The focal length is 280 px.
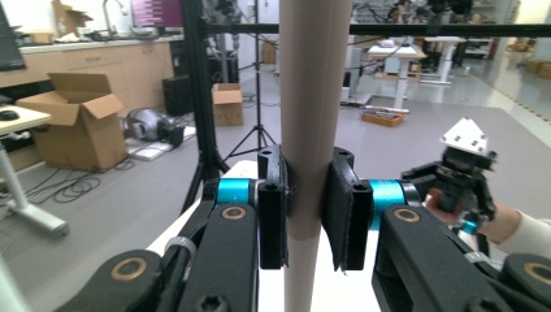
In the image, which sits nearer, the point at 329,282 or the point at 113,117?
the point at 329,282

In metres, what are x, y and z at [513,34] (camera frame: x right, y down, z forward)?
(0.808, -0.412, 0.950)

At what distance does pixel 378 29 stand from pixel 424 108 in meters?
2.939

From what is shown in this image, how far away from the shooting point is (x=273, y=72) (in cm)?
544.5

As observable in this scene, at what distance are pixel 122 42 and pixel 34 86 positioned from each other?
37.84 inches

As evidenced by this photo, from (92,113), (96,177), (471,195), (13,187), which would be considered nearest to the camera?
(471,195)

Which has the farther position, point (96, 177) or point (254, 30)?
point (96, 177)

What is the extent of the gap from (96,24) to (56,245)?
247.7 centimetres

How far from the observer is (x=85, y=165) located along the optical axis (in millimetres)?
2059

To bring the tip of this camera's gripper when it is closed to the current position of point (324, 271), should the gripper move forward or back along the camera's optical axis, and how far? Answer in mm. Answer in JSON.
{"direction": "forward", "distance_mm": 357}

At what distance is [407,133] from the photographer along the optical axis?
9.198 feet

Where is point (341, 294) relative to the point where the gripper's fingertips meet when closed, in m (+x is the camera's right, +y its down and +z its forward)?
(0.090, 0.205, 0.317)

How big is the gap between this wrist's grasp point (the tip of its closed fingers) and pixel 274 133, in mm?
2672

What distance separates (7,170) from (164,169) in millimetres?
858

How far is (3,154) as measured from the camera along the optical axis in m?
1.417

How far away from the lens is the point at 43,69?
213.5 centimetres

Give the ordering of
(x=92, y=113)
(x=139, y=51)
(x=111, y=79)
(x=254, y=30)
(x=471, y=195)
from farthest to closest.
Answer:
(x=139, y=51)
(x=111, y=79)
(x=92, y=113)
(x=254, y=30)
(x=471, y=195)

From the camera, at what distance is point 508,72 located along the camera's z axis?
5.220m

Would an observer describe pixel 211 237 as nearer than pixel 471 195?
Yes

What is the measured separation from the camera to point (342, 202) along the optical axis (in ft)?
0.265

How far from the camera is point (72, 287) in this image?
45.69 inches

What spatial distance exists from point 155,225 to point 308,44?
1.648 m

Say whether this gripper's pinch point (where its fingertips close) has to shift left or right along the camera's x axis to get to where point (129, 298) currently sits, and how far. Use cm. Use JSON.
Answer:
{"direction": "left", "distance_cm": 3.5}

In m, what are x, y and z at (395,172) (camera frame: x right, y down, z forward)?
(0.892, 0.121, 2.094)

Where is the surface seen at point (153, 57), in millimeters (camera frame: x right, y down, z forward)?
(-1361, -1096, 3138)

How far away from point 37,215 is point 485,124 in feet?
12.952

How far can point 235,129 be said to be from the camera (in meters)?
2.854
